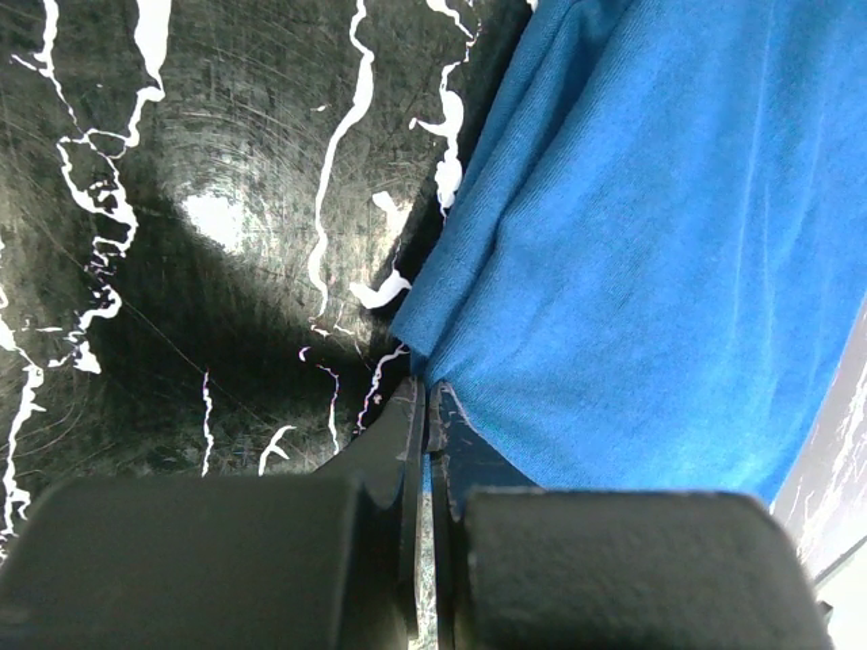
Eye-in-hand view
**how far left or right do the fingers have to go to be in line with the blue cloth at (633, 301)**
I'd say 66 millimetres right.

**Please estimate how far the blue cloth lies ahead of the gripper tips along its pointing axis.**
Still 36 millimetres.

